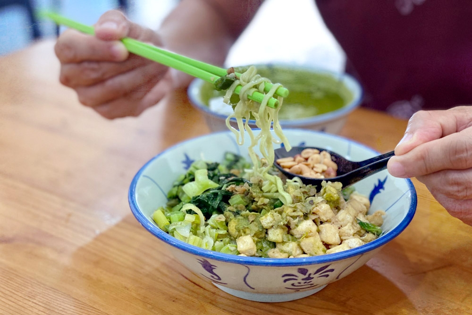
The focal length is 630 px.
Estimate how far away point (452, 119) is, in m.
0.419
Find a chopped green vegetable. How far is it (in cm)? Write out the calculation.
Location: (199, 183)
Endpoints: (185, 192), (208, 178)
Apparent span = √((208 - 185)² + (192 - 178)²) = 27 px
Physical span ≈ 2.1 cm
Depth = focal length × physical span / apparent span = 630 × 2.1 / 27 = 49.0 cm
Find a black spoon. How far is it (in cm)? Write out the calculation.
Location: (343, 166)
Endpoints: (273, 163), (385, 168)
Apparent span = √((385 - 273)² + (168 - 163)²) = 112 px
Physical span ≈ 8.4 cm
Depth = focal length × physical span / apparent span = 630 × 8.4 / 112 = 47.2 cm
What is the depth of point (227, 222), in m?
0.454
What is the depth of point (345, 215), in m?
0.448
